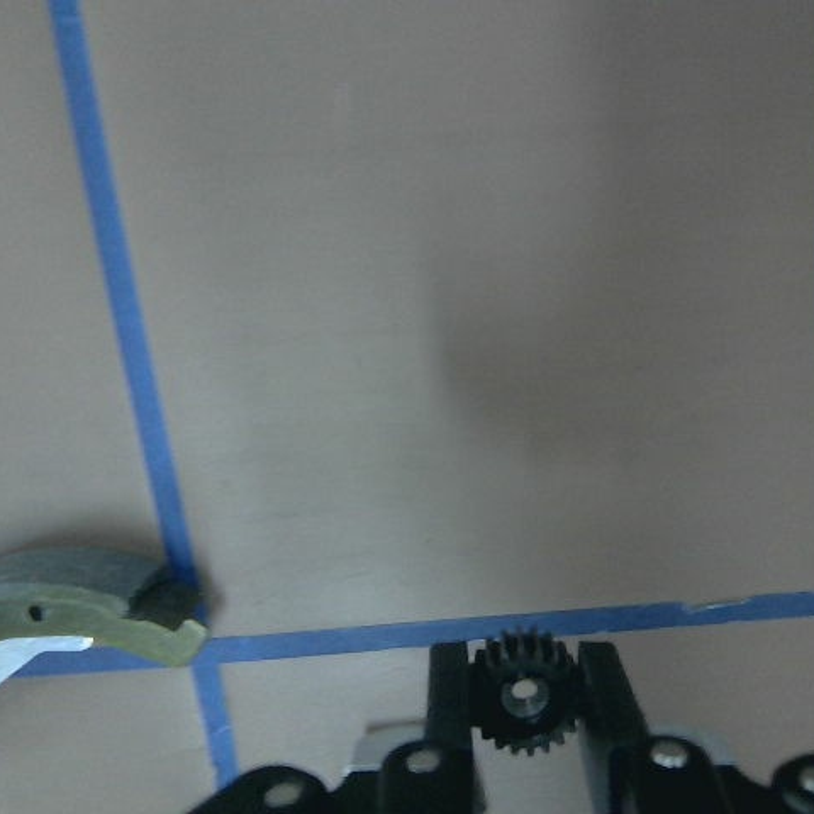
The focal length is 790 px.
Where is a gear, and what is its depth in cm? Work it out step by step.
Position in the image: (526, 682)
Opposite edges: (525, 633), (525, 750)
Apparent span = 750 - 633 = 117 px
Real span ≈ 2.2 cm
Distance from the camera = focal length · real span / apparent span = 790 · 2.2 / 117 = 14.9 cm
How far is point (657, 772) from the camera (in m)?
0.108
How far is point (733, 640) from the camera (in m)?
0.279
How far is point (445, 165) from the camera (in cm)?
24.7
